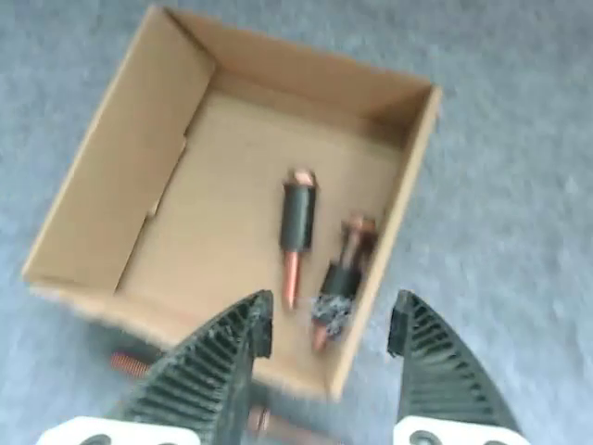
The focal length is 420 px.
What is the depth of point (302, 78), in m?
0.228
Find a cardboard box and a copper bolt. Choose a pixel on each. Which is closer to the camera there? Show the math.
Cardboard box: at (159, 234), depth ≈ 24.1 cm
Copper bolt: at (264, 424), depth ≈ 20.7 cm
Compare the depths: 20.7 < 24.1
Answer: copper bolt
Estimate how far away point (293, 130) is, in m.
0.245
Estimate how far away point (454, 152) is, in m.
0.238
